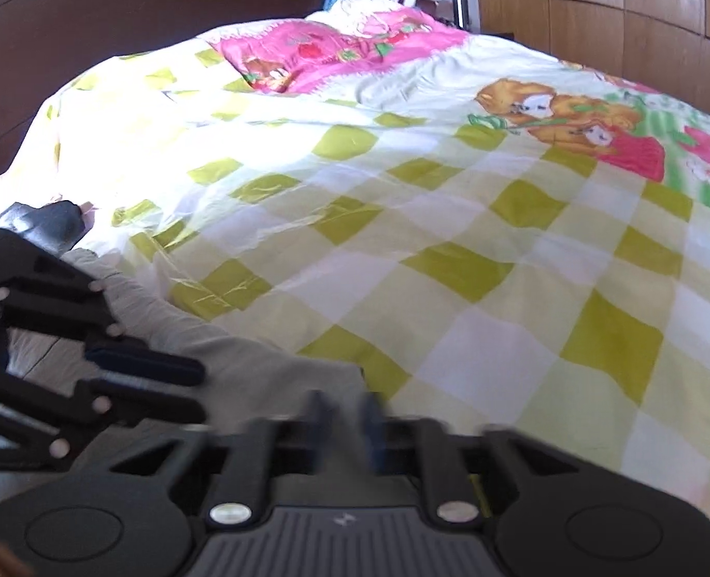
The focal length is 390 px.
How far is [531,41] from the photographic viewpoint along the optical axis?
63.21 inches

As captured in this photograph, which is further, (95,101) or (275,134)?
(95,101)

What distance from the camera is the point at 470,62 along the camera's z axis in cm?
73.8

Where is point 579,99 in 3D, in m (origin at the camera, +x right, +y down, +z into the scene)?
(0.372, -0.318, 0.505)

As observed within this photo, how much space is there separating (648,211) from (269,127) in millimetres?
426

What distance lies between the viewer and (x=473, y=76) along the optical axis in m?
0.642

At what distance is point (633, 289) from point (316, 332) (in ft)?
0.649

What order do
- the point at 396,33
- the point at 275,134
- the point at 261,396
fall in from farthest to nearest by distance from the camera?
1. the point at 396,33
2. the point at 275,134
3. the point at 261,396

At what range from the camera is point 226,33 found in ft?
2.127

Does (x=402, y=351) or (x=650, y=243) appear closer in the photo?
(x=402, y=351)

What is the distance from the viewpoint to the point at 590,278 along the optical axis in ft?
0.693

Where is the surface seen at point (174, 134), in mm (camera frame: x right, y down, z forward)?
(-248, -218, 467)

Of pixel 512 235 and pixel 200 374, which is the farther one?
pixel 512 235

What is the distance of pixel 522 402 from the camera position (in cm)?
15.7

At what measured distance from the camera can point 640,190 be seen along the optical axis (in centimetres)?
28.7

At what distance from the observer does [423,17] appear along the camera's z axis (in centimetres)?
95.1

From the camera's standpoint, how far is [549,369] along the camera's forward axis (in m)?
0.168

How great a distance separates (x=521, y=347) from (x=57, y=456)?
0.703 feet

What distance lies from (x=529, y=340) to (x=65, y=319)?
0.742ft

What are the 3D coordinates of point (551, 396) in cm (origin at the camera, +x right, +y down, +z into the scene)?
(9.1, 4.8, 15.7)

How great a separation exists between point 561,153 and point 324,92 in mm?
370

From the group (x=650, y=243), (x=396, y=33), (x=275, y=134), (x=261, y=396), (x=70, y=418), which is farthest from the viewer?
(x=396, y=33)

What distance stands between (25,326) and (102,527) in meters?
0.148
